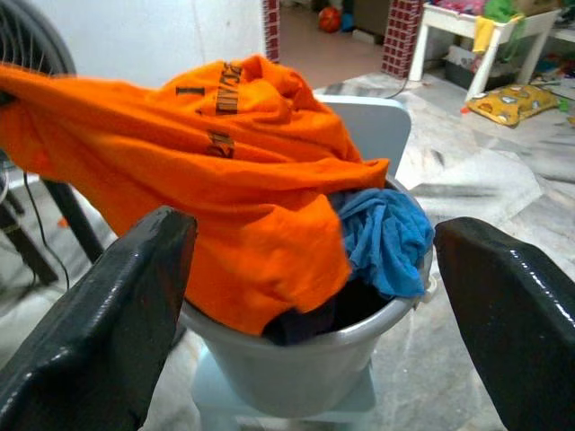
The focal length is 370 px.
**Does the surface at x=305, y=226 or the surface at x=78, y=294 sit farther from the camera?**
The surface at x=305, y=226

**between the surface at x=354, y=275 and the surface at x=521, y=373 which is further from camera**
The surface at x=354, y=275

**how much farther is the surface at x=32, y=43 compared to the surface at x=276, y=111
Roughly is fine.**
0.14 metres

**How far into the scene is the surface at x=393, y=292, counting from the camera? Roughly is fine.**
0.31 metres

